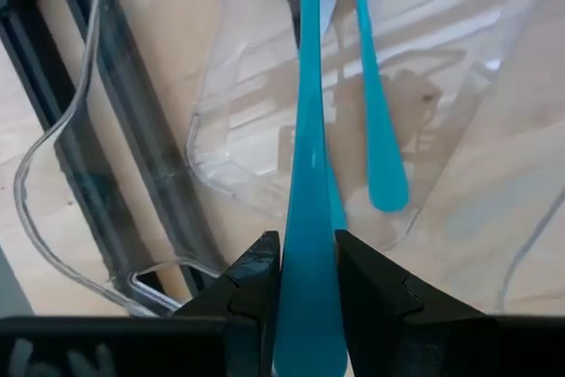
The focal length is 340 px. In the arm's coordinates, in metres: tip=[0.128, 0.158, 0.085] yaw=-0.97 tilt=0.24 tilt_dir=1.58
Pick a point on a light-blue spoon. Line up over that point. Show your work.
Light-blue spoon: pixel (311, 350)
Spot straight below the gripper: (299, 250)
Error right in the image ≈ 0.006 m
Error up in the image ≈ -0.018 m
Image right, in the arm's axes = (cos(yaw), sin(yaw)) = (cos(-0.97), sin(-0.97)) = (0.565, -0.825)
Image up, in the arm's axes = (-sin(yaw), cos(yaw)) = (0.825, 0.565)
Move = error right × image right + error up × image up = 0.006 × (0.565, -0.825) + (-0.018) × (0.825, 0.565) = (-0.011, -0.015) m
Target = tip + move = (0.128, 0.158) + (-0.011, -0.015) = (0.117, 0.143) m
Distance to move = √((-0.011)² + (-0.015)²) = 0.019 m
Lined up to begin with (within 0.02 m)? 0.019 < 0.02, so yes
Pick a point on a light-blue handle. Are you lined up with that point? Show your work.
Light-blue handle: pixel (387, 179)
Spot straight below the gripper: (299, 250)
Error right in the image ≈ 0.038 m
Error up in the image ≈ 0.008 m
Image right, in the arm's axes = (cos(yaw), sin(yaw)) = (cos(-0.97), sin(-0.97)) = (0.565, -0.825)
Image up, in the arm's axes = (-sin(yaw), cos(yaw)) = (0.825, 0.565)
Move = error right × image right + error up × image up = 0.038 × (0.565, -0.825) + 0.008 × (0.825, 0.565) = (0.028, -0.027) m
Target = tip + move = (0.128, 0.158) + (0.028, -0.027) = (0.156, 0.131) m
Distance to move = √(0.028² + (-0.027)²) = 0.039 m
Lined up (within 0.02 m)? 0.039 ≥ 0.02, so no
